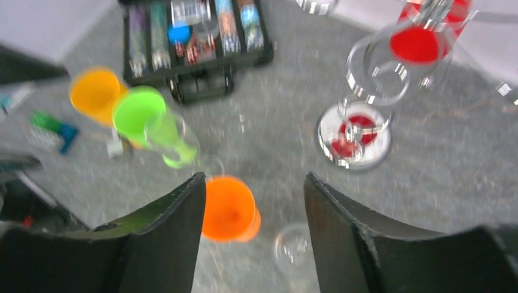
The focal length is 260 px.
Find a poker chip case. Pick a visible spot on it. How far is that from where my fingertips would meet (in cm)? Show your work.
Where the fingertips would meet: pixel (254, 177), depth ≈ 15.0 cm
Poker chip case: pixel (193, 39), depth ≈ 58.2 cm
Forward = object depth − fingertip depth = 58.2 − 15.0 = 43.2 cm
Right of the fingertips ≈ -14.1 cm
Down from the fingertips ≈ -25.6 cm
Total distance = √(forward² + right² + down²) = √(43.2² + (-14.1)² + (-25.6)²) = 52.2 cm
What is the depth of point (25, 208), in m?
0.509
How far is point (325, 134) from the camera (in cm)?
51.9
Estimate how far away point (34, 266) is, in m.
0.039
